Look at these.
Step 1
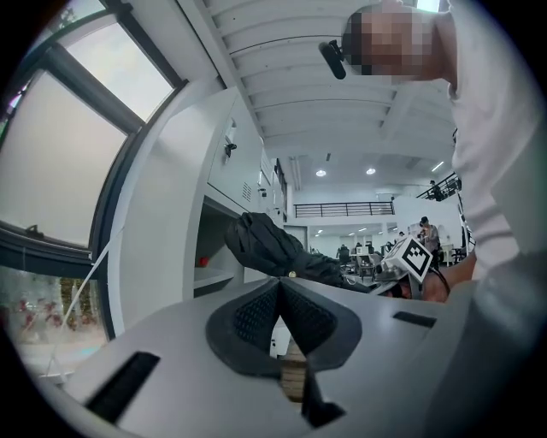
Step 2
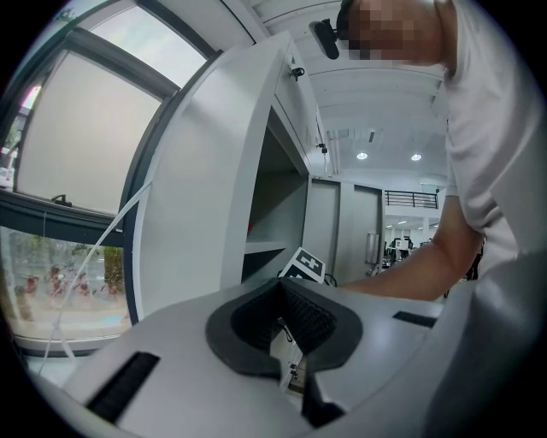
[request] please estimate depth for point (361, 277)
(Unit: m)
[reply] 0.336
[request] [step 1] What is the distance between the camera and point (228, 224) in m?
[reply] 0.558
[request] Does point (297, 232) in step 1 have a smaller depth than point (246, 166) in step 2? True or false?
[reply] False.
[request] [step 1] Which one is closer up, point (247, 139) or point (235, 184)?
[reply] point (235, 184)
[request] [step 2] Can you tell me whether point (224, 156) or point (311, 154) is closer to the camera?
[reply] point (224, 156)
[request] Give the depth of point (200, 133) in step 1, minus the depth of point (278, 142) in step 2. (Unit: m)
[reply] 0.069
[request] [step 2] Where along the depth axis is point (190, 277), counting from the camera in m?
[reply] 0.131
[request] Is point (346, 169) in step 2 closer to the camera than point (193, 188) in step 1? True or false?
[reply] False.
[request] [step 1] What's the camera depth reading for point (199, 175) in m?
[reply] 0.268
